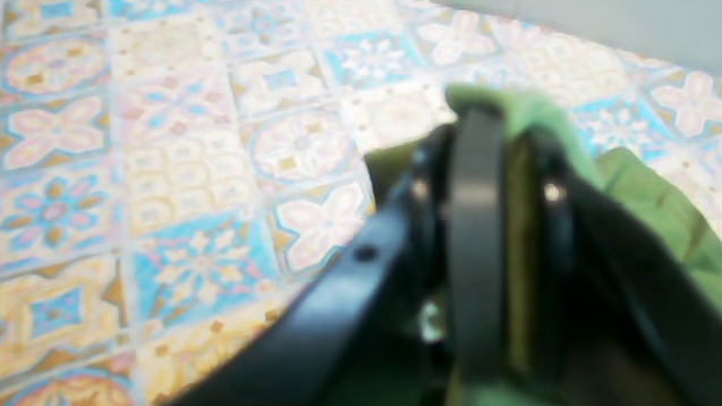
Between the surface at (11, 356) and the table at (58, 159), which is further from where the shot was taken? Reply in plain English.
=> Of the table at (58, 159) and the surface at (11, 356), the one farther from the camera is the table at (58, 159).
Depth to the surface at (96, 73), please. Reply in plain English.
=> In camera coordinates, the surface at (96, 73) has a depth of 565 millimeters.
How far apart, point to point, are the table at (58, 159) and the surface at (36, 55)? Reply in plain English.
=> The distance separating the table at (58, 159) and the surface at (36, 55) is roughly 130 millimeters.
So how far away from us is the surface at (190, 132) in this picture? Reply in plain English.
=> The camera's distance to the surface at (190, 132) comes out to 515 millimeters.
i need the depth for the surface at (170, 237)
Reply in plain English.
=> The distance between the lens and the surface at (170, 237) is 454 millimeters.
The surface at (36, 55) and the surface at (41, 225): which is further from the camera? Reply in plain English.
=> Of the surface at (36, 55) and the surface at (41, 225), the more remote from the camera is the surface at (36, 55).
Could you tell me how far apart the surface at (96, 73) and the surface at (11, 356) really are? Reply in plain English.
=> The Euclidean distance from the surface at (96, 73) to the surface at (11, 356) measures 250 millimeters.
